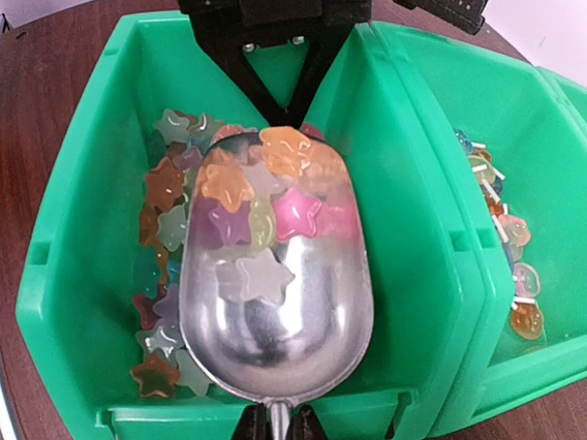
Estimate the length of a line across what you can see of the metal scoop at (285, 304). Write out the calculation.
True size ≈ 5.6 cm
Endpoints: (180, 304), (372, 304)
Size in the image = 372 − 180 = 192 px
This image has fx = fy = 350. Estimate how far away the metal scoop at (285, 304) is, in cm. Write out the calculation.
Distance from the camera = focal length × true size ÷ size in the image = 350 × 5.6 ÷ 192 = 10.2 cm
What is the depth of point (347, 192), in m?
0.114
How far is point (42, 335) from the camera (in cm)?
7.0
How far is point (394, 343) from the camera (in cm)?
11.6
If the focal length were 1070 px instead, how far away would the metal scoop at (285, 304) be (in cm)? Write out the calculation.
Distance from the camera = focal length × true size ÷ size in the image = 1070 × 5.6 ÷ 192 = 31.2 cm
